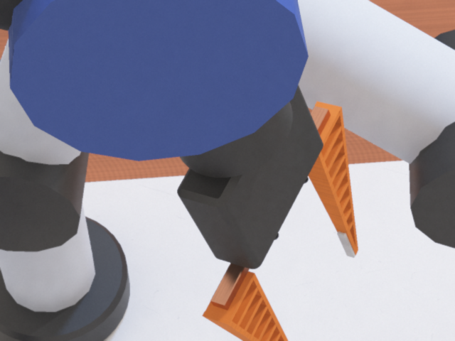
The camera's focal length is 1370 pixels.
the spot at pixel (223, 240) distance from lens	64 cm
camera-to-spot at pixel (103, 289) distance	109 cm
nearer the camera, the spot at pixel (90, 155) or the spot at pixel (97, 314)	the spot at pixel (97, 314)
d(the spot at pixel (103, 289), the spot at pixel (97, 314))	2 cm
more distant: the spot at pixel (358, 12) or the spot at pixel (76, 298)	the spot at pixel (76, 298)
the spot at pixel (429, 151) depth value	79 cm
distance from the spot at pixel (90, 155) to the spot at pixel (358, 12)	62 cm
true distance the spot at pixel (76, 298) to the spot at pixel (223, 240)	45 cm
